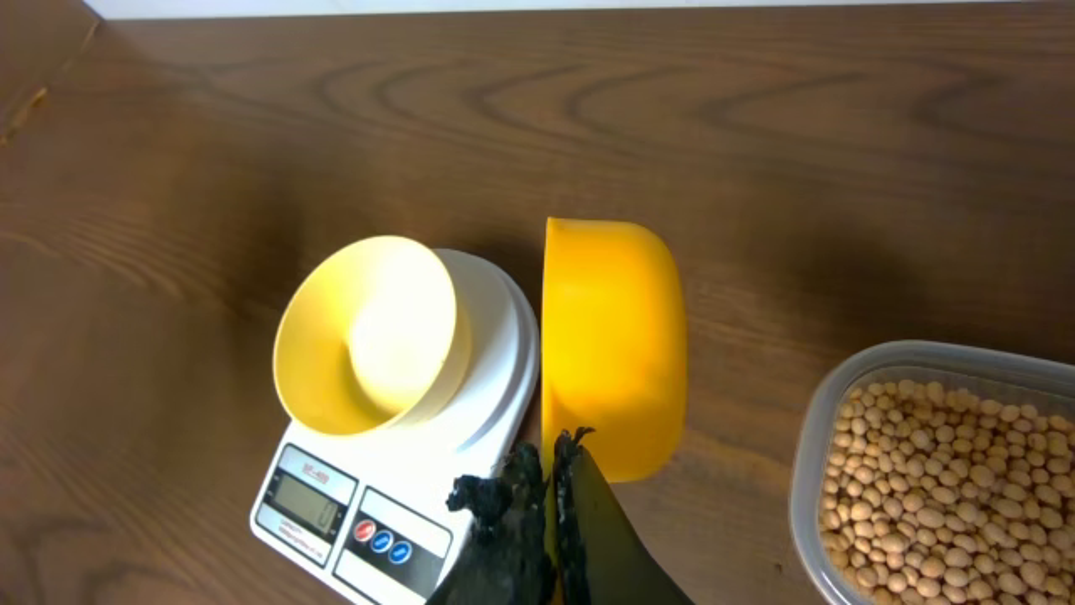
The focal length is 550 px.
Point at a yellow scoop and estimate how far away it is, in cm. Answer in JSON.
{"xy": [613, 316], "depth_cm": 11.1}
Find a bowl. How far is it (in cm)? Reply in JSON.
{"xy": [372, 352], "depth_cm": 34.6}
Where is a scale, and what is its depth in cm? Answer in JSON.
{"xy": [348, 513], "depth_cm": 33.3}
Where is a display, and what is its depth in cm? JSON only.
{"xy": [314, 510], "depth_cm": 34.2}
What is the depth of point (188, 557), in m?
0.378
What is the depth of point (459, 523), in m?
0.306
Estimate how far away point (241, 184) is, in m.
0.534
